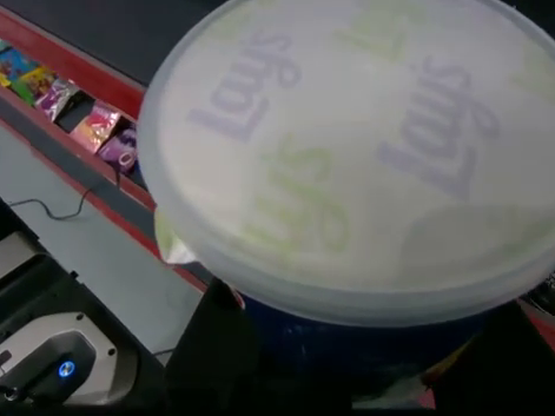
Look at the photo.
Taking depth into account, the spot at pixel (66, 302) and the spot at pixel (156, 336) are 81 centimetres apart.
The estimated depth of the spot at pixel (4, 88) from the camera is 112 centimetres.
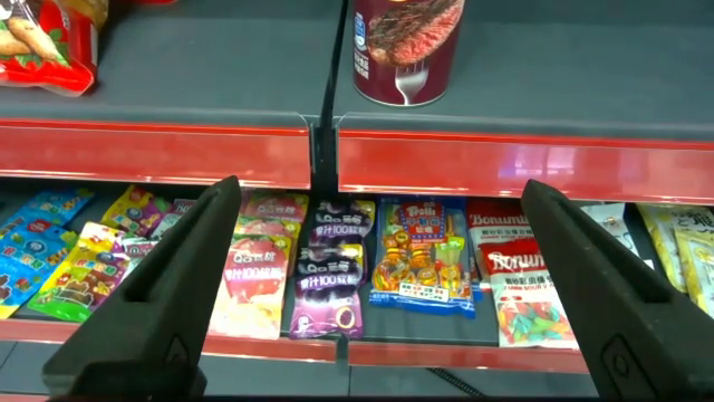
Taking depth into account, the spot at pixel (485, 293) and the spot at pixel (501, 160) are 42 centimetres apart.
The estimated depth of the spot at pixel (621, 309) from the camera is 8 centimetres.
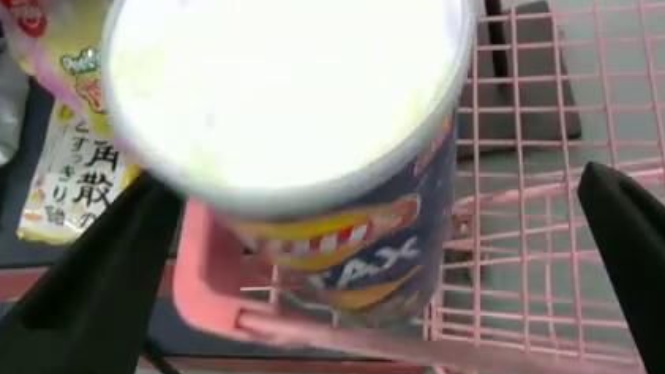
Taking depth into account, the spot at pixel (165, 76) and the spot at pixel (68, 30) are 31 centimetres apart.
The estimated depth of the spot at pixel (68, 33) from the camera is 36 centimetres.
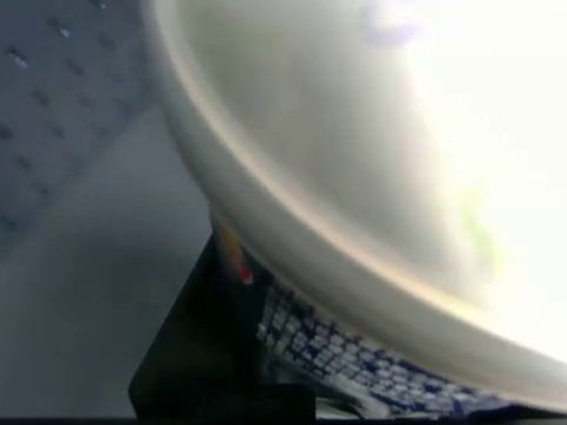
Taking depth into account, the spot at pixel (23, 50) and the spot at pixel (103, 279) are 12 centimetres apart.
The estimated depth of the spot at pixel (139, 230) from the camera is 23 centimetres.
